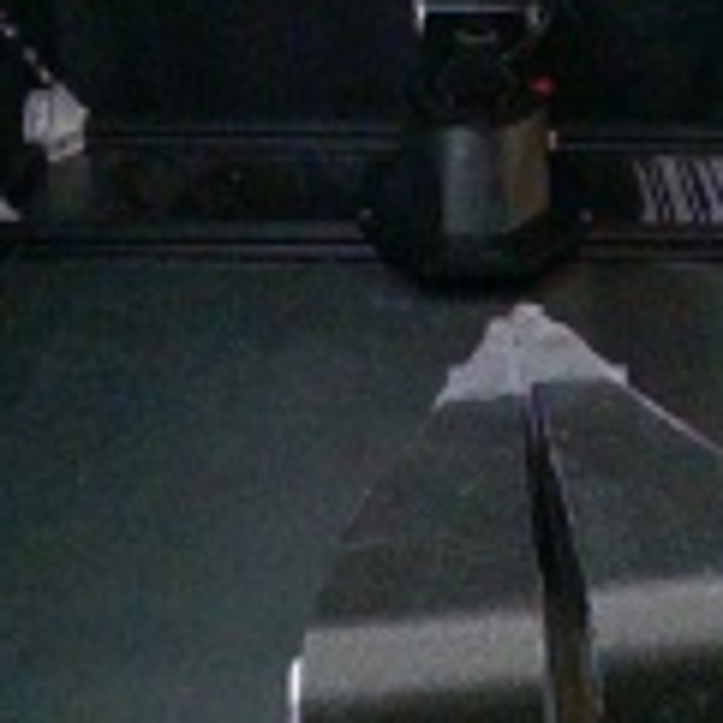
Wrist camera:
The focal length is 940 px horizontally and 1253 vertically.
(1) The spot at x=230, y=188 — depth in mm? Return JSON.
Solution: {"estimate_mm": 881}
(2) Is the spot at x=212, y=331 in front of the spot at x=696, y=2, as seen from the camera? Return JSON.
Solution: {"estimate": true}
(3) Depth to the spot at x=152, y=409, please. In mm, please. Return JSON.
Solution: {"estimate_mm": 672}
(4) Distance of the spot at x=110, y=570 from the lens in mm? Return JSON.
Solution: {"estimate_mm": 576}
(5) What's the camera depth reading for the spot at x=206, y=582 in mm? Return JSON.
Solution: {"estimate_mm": 564}
